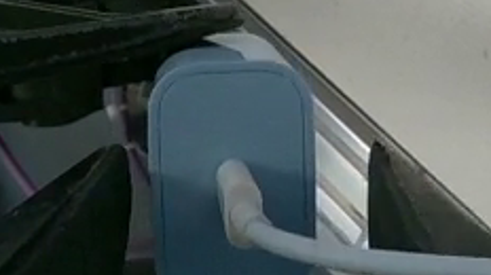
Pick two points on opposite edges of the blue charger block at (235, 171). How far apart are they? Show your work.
Actual span ≈ 2.7 cm
Endpoints: (151, 171), (314, 171)
Apparent span = 314 − 151 = 163 px
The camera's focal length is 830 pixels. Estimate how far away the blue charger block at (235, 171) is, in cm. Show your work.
Distance = focal length × actual span / apparent span = 830 × 2.7 / 163 = 13.7 cm
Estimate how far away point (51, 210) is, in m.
0.11
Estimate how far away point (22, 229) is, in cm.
10.0
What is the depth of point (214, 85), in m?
0.14
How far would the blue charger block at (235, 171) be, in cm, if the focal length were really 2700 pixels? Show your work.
Distance = focal length × actual span / apparent span = 2700 × 2.7 / 163 = 44.7 cm
